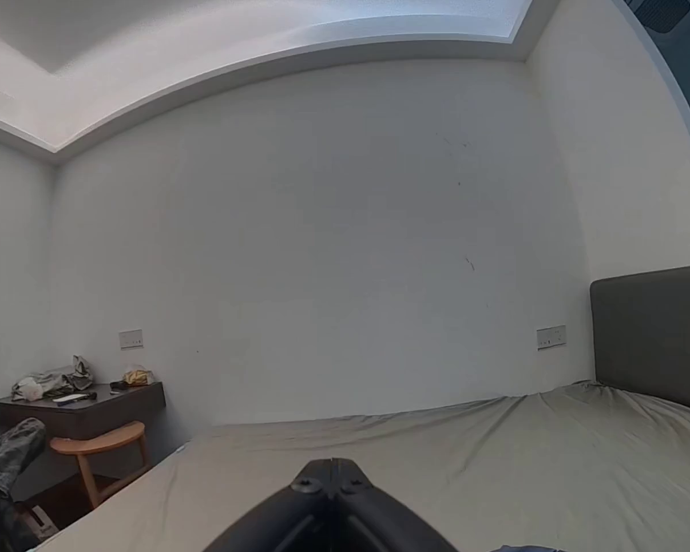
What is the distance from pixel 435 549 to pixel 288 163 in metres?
1.663

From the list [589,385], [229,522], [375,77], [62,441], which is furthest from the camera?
[375,77]

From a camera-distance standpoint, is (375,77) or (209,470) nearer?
(209,470)

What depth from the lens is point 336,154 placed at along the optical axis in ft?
5.082

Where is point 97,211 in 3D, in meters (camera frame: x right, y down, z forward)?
(-1.537, -0.462, 1.642)

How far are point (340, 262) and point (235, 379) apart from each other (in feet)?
2.485

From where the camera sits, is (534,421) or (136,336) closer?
(534,421)

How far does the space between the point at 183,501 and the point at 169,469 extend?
0.910ft

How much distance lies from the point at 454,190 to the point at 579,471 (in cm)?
126.9

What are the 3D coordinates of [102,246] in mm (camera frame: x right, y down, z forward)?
(-1451, -225, 1609)

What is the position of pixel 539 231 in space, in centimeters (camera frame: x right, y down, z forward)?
(96.0, -24.4, 143.5)

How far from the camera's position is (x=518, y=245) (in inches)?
56.51

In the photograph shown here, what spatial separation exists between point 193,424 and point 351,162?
155.8cm

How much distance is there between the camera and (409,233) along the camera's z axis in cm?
147.8

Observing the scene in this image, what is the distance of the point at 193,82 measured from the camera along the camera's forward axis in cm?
151.6

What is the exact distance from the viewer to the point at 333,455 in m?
1.005

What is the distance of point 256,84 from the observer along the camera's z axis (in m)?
1.641

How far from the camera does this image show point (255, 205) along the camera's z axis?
1550 millimetres

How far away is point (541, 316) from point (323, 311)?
41.44 inches

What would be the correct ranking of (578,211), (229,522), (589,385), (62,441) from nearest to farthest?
(229,522) → (62,441) → (589,385) → (578,211)

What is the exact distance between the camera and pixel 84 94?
5.247 ft

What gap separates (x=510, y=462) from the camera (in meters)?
0.753
